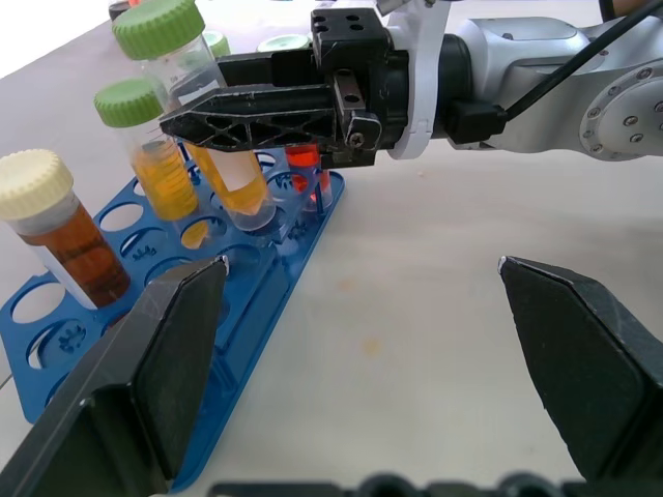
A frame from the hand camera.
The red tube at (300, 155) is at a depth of 27.8 cm.
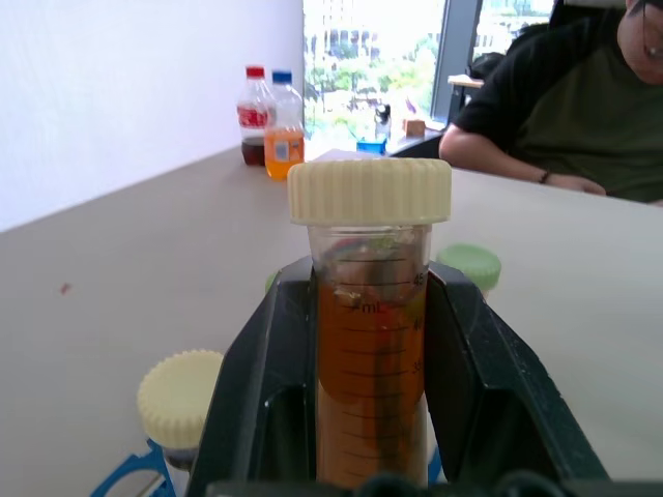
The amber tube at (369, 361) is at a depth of 8.3 cm.
